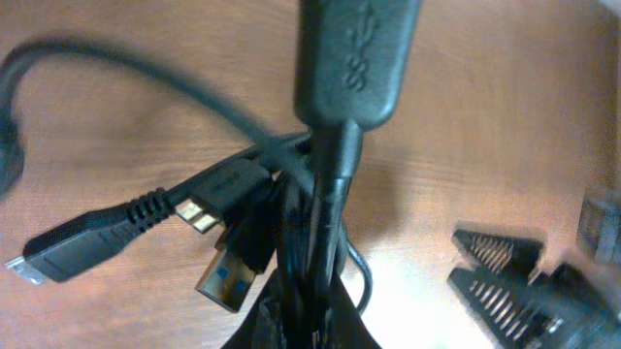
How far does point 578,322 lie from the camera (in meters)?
0.196

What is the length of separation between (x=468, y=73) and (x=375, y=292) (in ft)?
1.049

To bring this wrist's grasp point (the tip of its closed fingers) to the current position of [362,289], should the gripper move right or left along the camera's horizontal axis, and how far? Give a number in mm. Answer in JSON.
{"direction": "right", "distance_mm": 56}

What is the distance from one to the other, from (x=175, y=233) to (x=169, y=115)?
0.091 meters

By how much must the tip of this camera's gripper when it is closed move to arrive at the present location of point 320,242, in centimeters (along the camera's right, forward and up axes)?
(0.3, -2.6, 1.9)

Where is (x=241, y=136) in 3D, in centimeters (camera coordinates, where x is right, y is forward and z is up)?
(-6.0, 27.0, 3.3)

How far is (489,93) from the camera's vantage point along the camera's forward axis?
0.460 meters

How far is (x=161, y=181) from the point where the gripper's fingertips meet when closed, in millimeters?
186

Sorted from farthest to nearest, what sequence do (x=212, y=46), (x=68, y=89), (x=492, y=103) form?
1. (x=492, y=103)
2. (x=212, y=46)
3. (x=68, y=89)

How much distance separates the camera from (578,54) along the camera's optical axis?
61.8cm

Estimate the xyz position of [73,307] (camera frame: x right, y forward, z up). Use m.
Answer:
(-0.162, 0.212, -0.090)

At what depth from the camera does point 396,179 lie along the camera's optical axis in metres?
0.365

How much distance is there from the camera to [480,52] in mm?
449

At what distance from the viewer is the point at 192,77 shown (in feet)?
0.824

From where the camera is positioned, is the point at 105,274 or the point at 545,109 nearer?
the point at 105,274

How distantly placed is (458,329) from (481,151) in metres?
0.249

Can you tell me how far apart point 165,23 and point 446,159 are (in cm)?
34.9

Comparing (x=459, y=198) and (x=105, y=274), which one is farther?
(x=459, y=198)

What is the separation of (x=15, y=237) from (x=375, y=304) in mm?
319

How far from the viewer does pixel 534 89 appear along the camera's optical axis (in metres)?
0.529

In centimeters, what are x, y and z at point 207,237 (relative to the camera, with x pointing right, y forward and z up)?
(-8.5, 25.8, -5.1)

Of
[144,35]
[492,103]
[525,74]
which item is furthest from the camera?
[525,74]

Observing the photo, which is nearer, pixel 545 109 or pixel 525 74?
pixel 525 74

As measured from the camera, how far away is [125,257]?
22.8 cm

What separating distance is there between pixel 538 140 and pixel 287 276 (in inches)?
24.14

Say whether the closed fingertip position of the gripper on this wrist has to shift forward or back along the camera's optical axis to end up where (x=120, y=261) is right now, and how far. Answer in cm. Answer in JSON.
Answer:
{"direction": "forward", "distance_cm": 13.1}

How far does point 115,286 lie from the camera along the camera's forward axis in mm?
225
